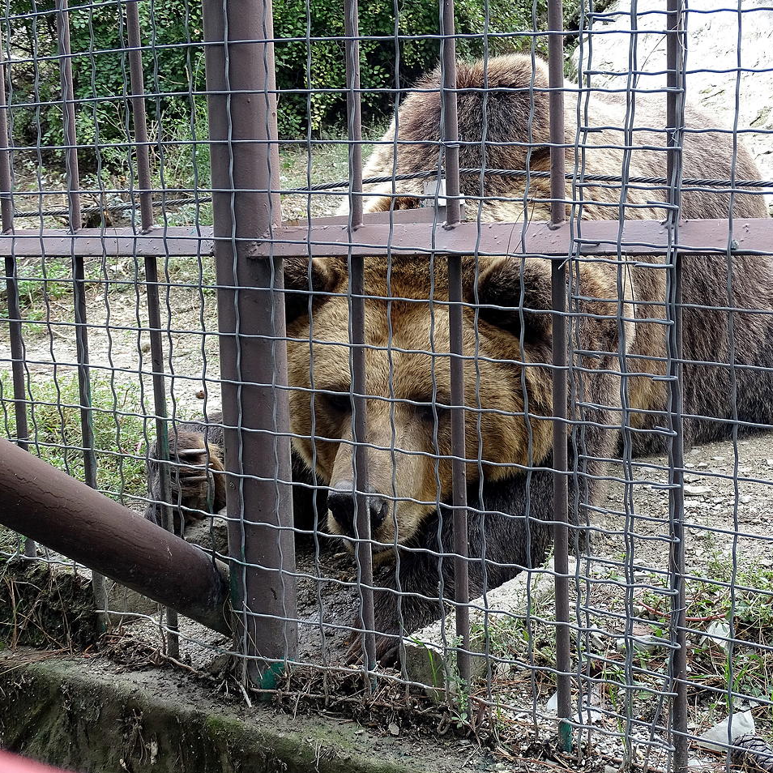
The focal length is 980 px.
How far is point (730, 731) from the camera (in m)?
2.176
